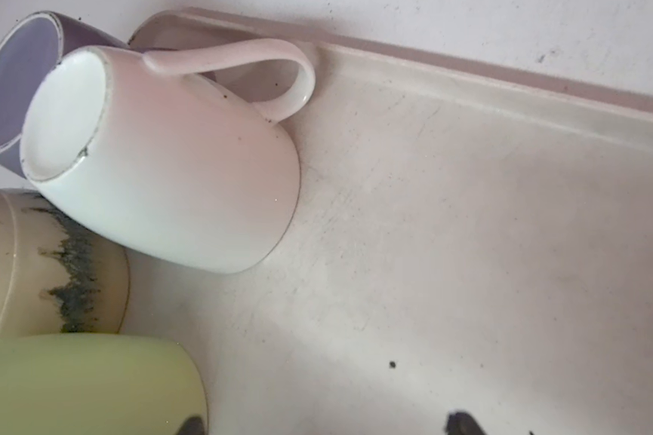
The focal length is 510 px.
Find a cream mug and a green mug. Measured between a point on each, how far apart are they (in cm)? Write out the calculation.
Cream mug: at (167, 162), depth ≈ 19.0 cm
Green mug: at (26, 429), depth ≈ 17.5 cm
Difference across the image ≈ 9.7 cm
Depth difference = 19.0 − 17.5 = 1.5 cm
Straight-line distance = √(difference across the image² + depth difference²) = √(9.7² + 1.5²) = 9.8 cm
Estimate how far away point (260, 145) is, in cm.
22.7
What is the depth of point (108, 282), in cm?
27.2
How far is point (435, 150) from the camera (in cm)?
21.8
